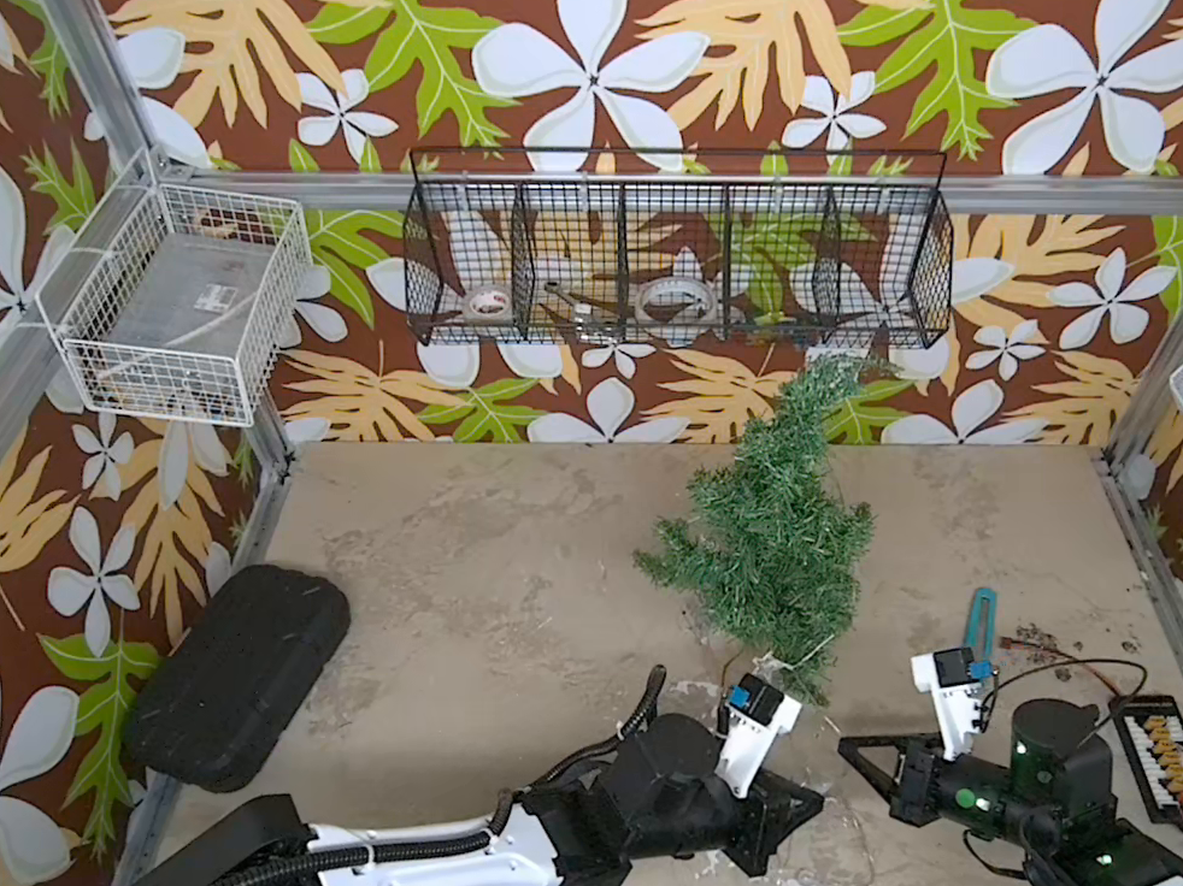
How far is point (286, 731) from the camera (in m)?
0.966
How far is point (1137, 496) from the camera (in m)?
1.255
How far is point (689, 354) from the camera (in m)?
1.142
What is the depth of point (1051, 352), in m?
1.148
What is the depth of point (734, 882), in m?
0.867
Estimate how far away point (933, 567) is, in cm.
111.9
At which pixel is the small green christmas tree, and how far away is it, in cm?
(769, 545), 79.0 cm
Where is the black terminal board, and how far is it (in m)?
(1165, 760), 0.928 m
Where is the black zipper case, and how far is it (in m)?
(248, 653), 0.956 m
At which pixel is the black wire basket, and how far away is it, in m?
(653, 246), 0.987 m
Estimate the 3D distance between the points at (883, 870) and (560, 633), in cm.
43.7
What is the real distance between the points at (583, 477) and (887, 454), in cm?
42.7
